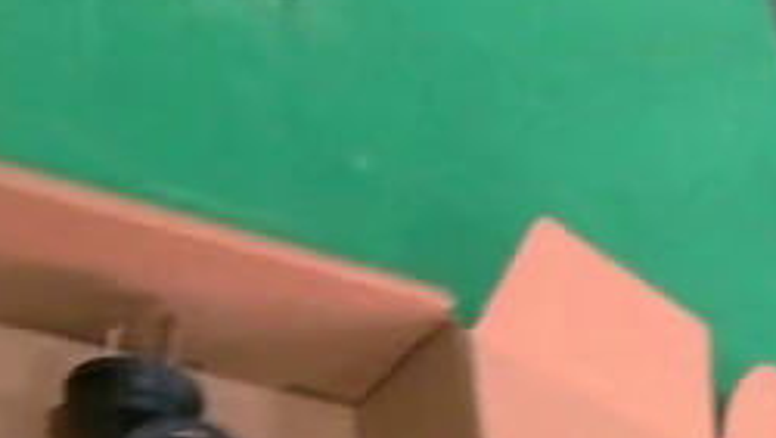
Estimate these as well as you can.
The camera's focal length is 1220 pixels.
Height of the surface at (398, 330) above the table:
3.9 cm.
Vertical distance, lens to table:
28.9 cm.
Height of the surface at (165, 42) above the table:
0.0 cm.
